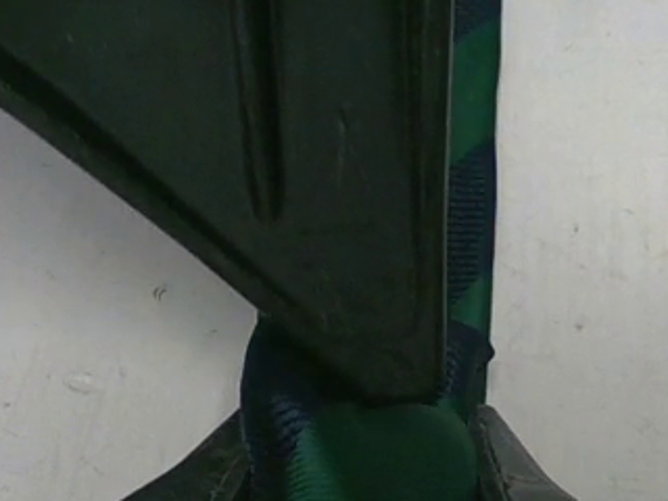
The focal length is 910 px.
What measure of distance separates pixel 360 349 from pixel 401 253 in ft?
0.046

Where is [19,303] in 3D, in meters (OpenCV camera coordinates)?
(-0.057, 0.010, 0.170)

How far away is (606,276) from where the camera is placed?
0.165 metres

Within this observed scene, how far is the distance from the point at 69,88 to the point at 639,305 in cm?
10.4

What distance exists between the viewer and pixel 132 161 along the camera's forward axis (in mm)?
118

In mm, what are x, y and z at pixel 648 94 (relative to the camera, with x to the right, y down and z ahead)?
(66, -32, 186)

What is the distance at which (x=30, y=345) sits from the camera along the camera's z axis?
0.166 m

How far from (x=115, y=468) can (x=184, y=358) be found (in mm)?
22

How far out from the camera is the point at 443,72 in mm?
113

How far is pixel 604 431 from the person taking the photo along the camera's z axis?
0.150m

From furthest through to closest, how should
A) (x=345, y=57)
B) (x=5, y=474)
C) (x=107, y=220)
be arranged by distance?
(x=107, y=220), (x=5, y=474), (x=345, y=57)

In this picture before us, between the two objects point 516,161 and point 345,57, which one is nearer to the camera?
point 345,57

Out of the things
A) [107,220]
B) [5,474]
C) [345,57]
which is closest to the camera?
[345,57]

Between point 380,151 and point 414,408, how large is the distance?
34mm

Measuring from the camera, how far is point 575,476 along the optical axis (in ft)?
0.480

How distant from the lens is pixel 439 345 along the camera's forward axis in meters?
0.122

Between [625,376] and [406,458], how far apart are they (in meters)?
0.061

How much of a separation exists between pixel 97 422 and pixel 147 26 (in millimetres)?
75

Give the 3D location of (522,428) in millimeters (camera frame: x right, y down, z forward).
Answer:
(32, 31, 151)

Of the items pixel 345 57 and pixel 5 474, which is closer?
pixel 345 57

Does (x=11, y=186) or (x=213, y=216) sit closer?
(x=213, y=216)

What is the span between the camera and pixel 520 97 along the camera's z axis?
0.188 metres

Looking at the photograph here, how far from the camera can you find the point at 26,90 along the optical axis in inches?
4.40
